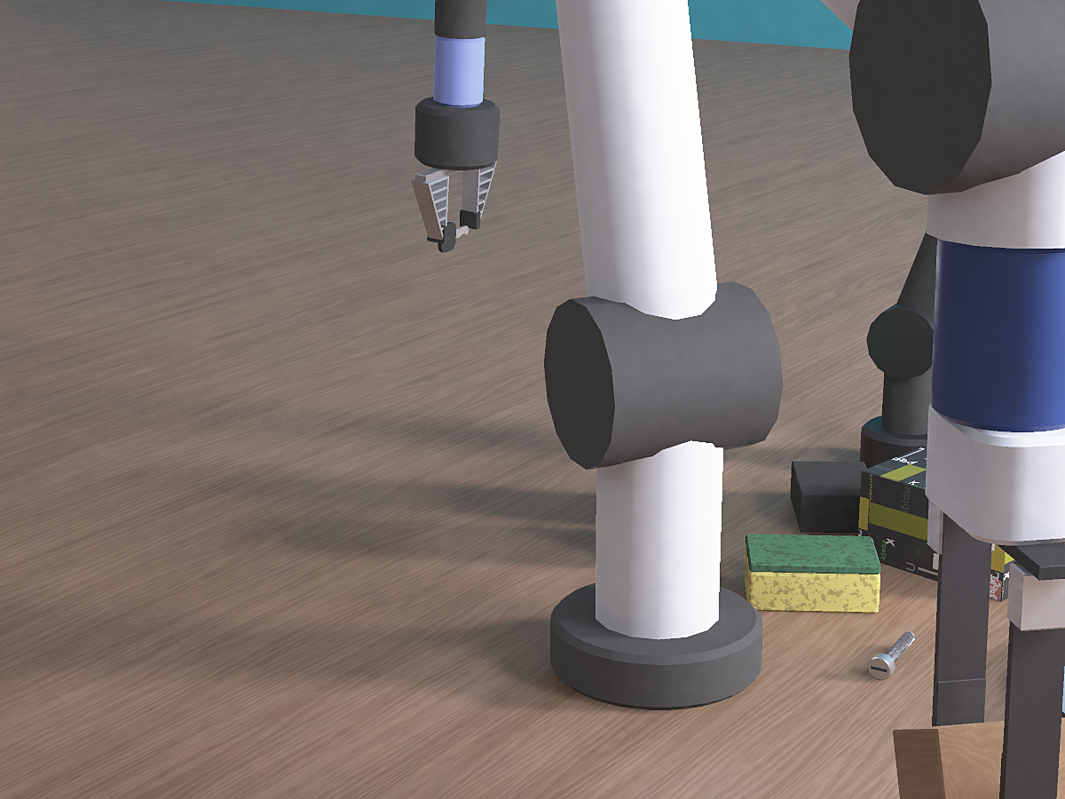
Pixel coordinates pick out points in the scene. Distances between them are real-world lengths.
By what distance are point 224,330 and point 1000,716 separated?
1050mm

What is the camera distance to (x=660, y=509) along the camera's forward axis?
1108mm

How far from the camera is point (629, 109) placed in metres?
1.080

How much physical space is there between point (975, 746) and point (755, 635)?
1.046 feet

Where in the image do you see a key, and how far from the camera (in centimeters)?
[452,236], 168.2 centimeters

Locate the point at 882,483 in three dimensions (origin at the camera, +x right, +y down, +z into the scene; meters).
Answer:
(0.243, 0.058, 1.323)

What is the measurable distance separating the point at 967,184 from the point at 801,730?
438mm

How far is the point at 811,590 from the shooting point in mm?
1251

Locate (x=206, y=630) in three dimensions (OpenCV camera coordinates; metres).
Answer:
(-0.211, 0.149, 1.231)

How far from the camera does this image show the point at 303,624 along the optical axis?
4.068ft

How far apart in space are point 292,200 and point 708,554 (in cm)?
157.5

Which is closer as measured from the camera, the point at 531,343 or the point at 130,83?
the point at 531,343

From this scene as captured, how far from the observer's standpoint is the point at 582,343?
1.091 m

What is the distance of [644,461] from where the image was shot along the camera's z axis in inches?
43.38

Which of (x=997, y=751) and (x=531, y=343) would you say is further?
(x=531, y=343)

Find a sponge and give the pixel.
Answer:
(812, 573)

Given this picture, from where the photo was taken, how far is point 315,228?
242.2 cm

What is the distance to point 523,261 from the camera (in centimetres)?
224.3
